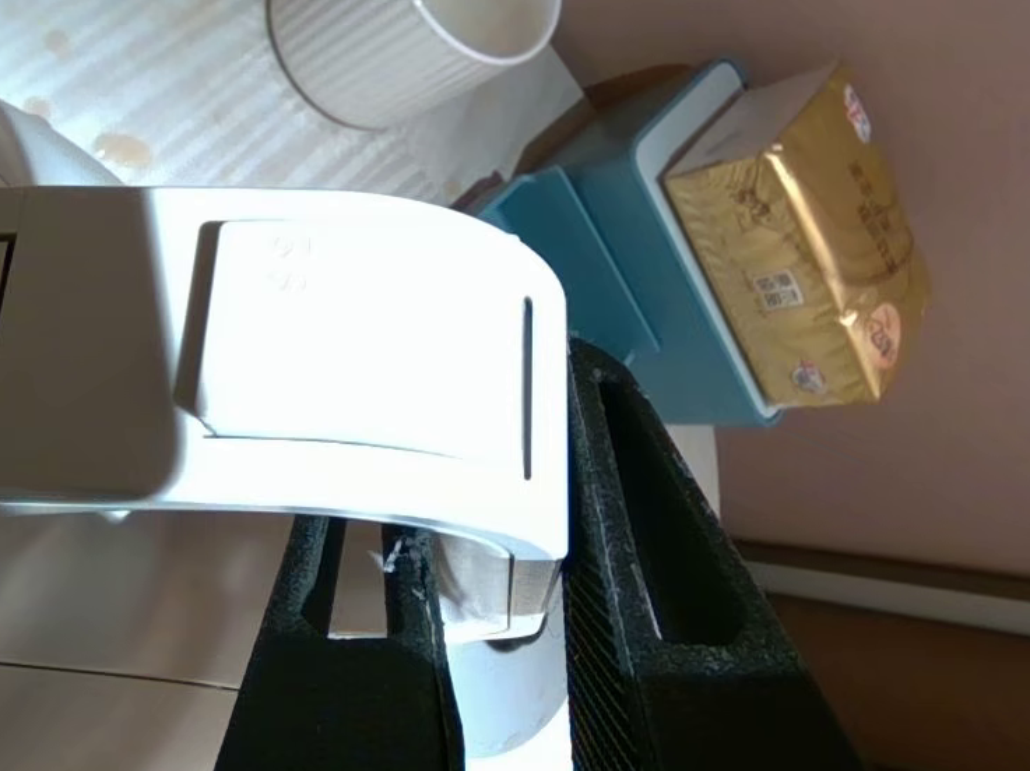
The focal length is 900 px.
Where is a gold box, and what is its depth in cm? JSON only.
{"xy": [781, 186], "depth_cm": 39.1}
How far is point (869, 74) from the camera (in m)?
0.459
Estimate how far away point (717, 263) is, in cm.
43.2
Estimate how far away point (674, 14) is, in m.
0.485
